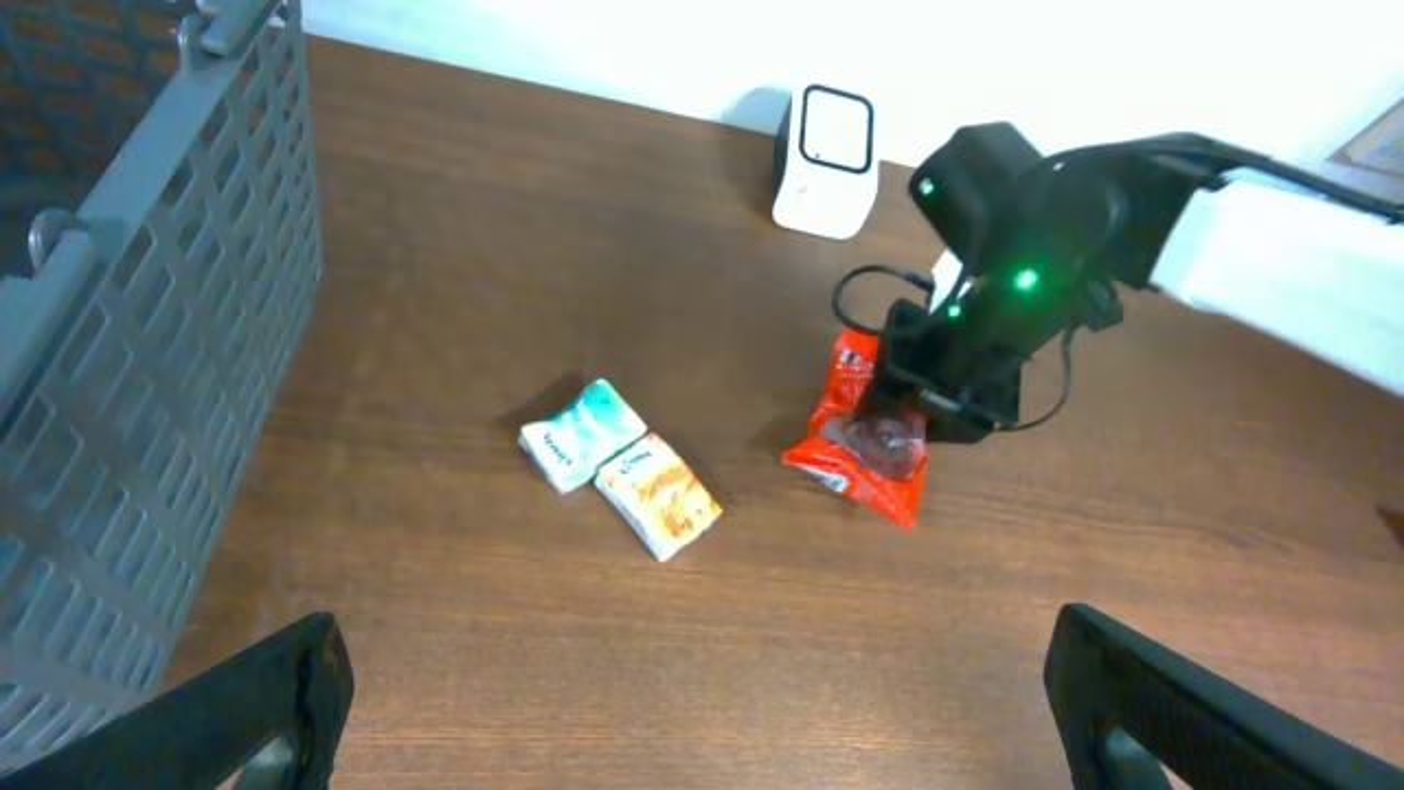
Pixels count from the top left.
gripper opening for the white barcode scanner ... 9 cm
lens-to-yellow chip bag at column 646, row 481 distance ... 48 cm
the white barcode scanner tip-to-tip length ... 14 cm
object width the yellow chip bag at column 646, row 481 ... 5 cm
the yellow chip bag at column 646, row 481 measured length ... 8 cm
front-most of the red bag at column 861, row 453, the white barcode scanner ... the red bag
